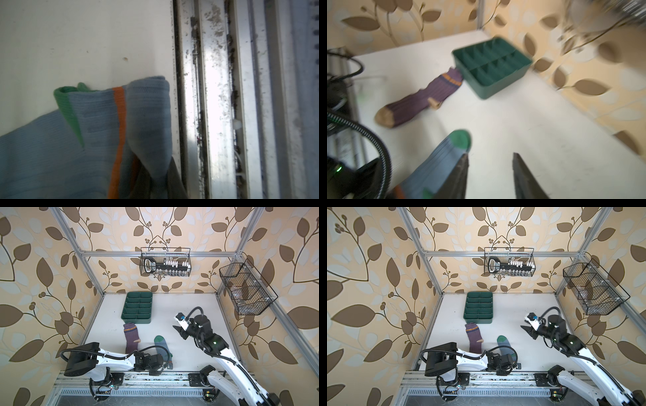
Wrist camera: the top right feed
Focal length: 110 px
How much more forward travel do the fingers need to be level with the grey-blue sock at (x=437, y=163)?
13.6 centimetres

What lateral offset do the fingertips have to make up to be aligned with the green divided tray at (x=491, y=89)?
0.8 centimetres to the right

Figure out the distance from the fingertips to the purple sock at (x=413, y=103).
39.3 centimetres

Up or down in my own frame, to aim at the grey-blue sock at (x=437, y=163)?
down

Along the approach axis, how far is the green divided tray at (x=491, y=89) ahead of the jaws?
31.8 centimetres

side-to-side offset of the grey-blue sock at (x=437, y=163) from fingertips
14.2 centimetres to the left

